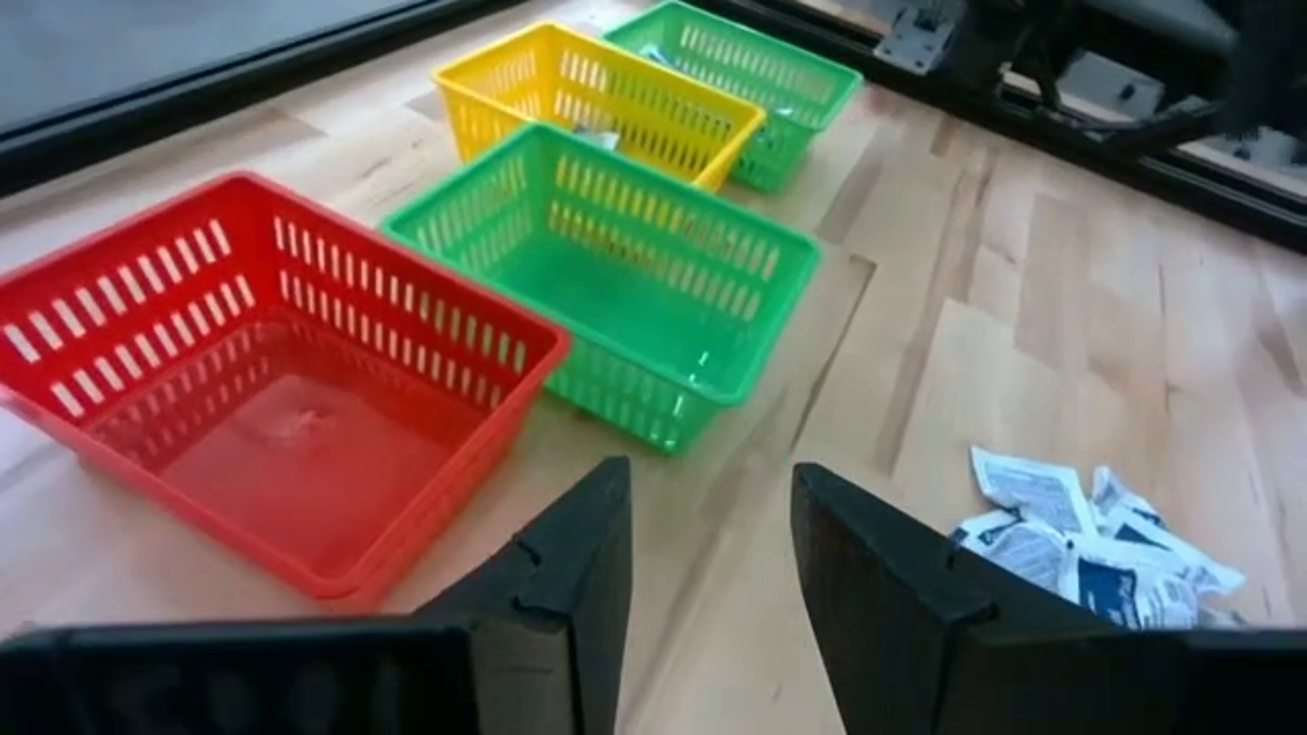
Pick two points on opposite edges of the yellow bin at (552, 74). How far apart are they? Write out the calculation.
Actual size ≈ 21.3 cm
Edge pixels: (436, 82), (761, 123)
Size in the image = √((761 - 436)² + (123 - 82)²) = 328 px
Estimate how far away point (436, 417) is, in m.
0.32
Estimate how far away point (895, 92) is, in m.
0.74
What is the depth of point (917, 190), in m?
0.59
